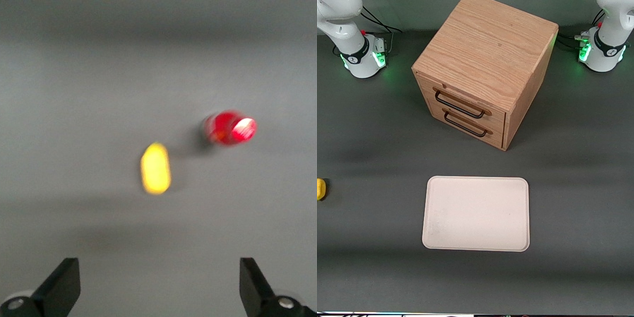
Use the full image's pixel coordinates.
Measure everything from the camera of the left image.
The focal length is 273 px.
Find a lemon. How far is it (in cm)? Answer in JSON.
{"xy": [156, 167], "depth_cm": 45.0}
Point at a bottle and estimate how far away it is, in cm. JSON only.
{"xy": [231, 128], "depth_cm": 33.7}
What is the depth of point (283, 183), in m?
0.510
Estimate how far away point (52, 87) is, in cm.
46.0
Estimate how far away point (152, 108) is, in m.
0.475
